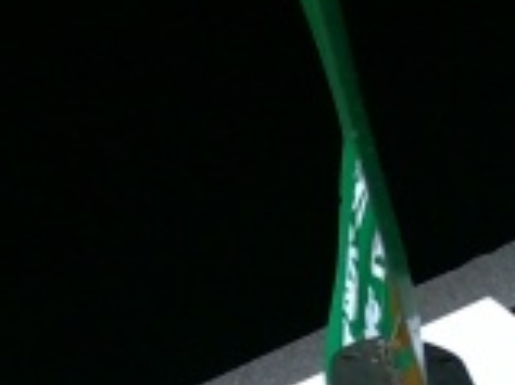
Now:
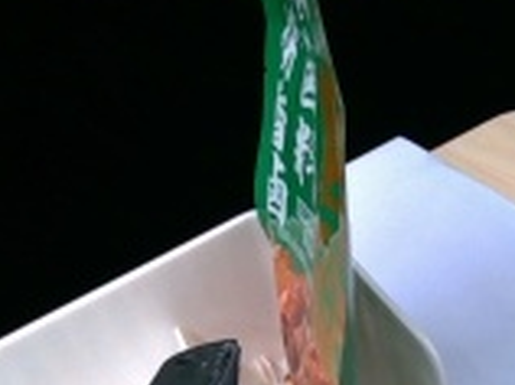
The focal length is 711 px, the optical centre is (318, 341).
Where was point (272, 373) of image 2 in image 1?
out of view
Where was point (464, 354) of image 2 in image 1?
out of view
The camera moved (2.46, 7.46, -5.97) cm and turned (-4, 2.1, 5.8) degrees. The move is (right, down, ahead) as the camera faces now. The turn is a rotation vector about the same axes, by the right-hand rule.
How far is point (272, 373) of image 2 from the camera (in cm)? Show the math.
Same point in image 1: out of view, so can't triangulate
Depth ≈ 35.7 cm
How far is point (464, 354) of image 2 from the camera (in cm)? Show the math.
Same point in image 1: out of view, so can't triangulate
Depth ≈ 35.0 cm
